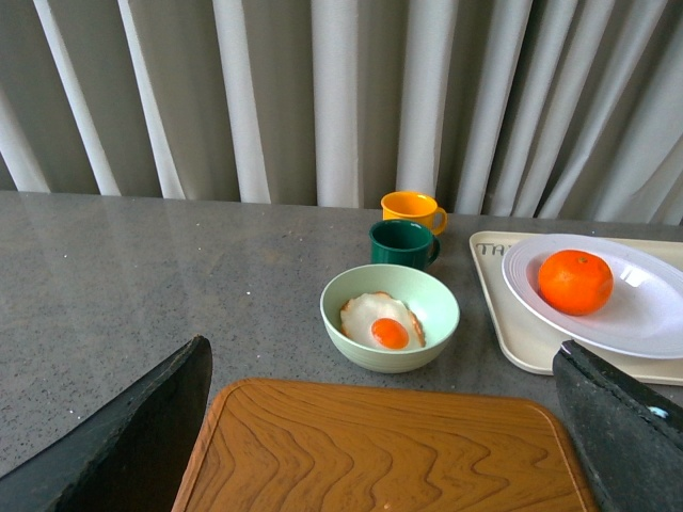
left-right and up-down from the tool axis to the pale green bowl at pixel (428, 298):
8.2 centimeters right / 18.2 centimeters down.
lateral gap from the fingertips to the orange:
23.6 centimeters right.
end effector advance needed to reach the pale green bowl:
28.4 centimeters.
